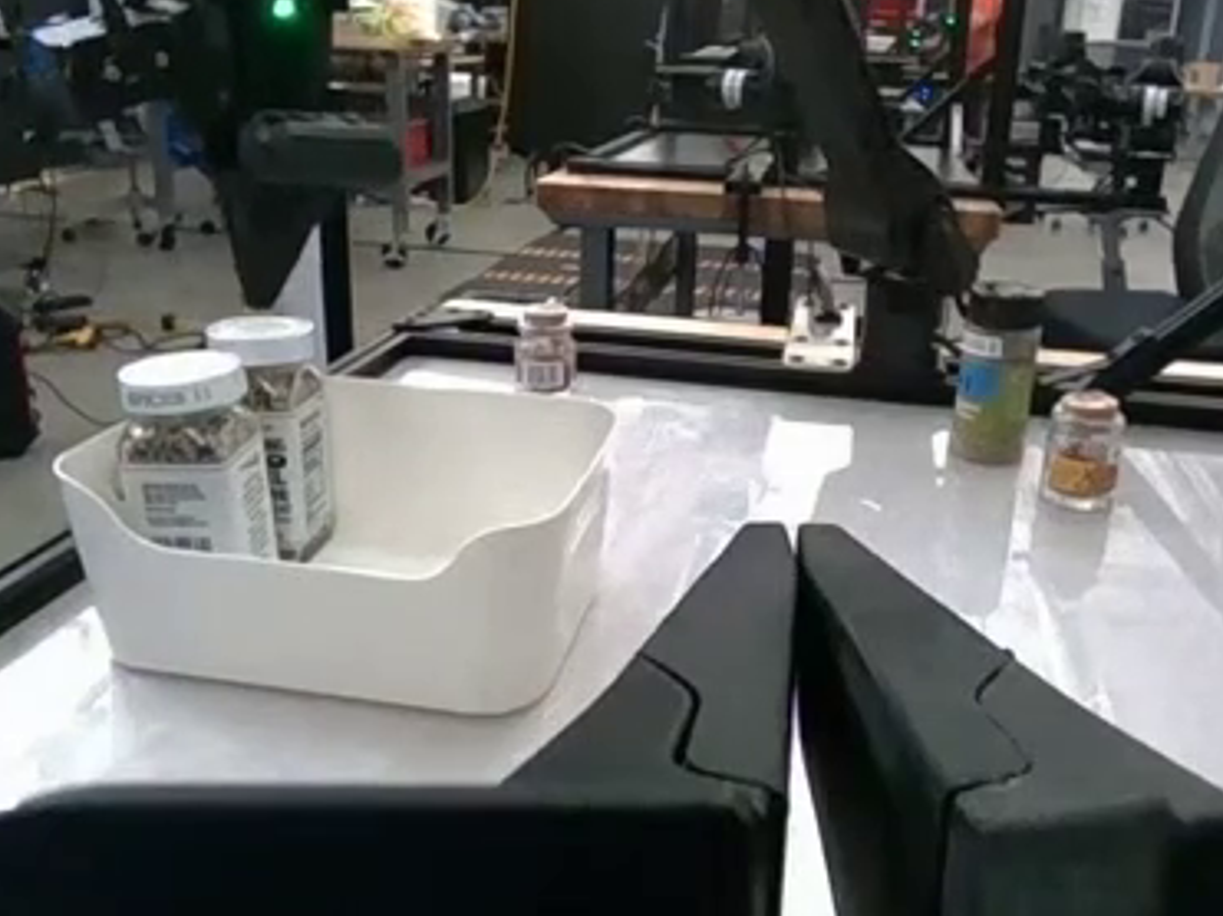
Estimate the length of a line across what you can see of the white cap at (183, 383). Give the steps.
True size ≈ 4.2 cm
Edge pixels: (123, 389), (245, 377)
Size in the image = √((245 − 123)² + (389 − 377)²) = 123 px
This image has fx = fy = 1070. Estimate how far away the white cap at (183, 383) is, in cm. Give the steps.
Distance from the camera = focal length × true size ÷ size in the image = 1070 × 4.2 ÷ 123 = 36.5 cm
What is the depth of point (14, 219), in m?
4.52
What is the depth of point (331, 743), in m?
0.37
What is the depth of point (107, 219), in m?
5.02
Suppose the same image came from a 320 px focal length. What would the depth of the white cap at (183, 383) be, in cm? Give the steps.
Distance from the camera = focal length × true size ÷ size in the image = 320 × 4.2 ÷ 123 = 10.9 cm
